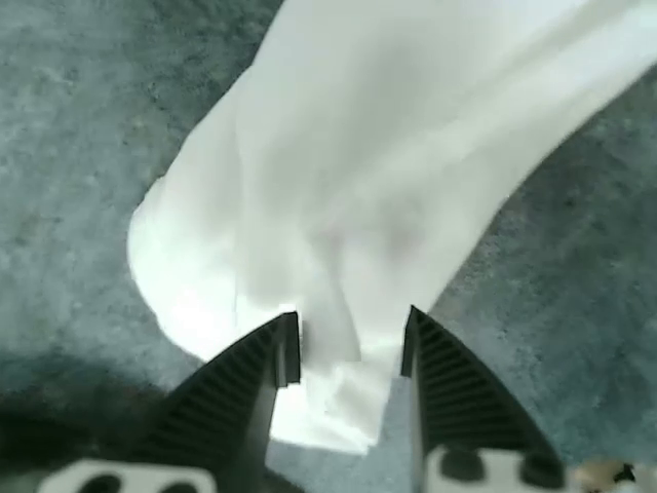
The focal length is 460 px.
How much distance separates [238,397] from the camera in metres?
0.10

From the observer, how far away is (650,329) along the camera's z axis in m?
0.18

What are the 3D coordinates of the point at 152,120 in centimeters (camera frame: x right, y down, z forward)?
(-5.7, -4.1, 15.2)

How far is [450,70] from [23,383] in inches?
7.93

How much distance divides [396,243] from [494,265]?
42mm

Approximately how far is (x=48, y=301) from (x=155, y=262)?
0.05 metres

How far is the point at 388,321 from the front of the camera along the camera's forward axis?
0.524ft

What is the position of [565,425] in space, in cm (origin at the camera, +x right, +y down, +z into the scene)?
(9.7, 7.2, 18.9)

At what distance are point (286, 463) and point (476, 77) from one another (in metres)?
0.17

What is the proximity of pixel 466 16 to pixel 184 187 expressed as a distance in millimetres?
103

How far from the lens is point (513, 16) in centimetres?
13.6

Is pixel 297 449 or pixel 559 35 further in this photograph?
pixel 297 449

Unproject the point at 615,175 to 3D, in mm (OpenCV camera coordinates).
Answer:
(97, -24, 157)

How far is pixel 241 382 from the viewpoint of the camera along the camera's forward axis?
0.330 feet

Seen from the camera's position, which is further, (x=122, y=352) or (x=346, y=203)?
(x=122, y=352)

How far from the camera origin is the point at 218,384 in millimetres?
99

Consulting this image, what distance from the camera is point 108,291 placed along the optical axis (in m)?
0.17

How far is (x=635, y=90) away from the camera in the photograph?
14.7 cm

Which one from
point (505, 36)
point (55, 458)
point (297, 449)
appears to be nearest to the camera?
point (505, 36)

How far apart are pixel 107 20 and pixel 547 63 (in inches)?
5.28

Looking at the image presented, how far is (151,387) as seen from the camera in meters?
0.19

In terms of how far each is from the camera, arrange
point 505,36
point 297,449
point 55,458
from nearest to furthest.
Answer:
point 505,36 < point 55,458 < point 297,449

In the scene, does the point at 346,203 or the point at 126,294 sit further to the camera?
the point at 126,294
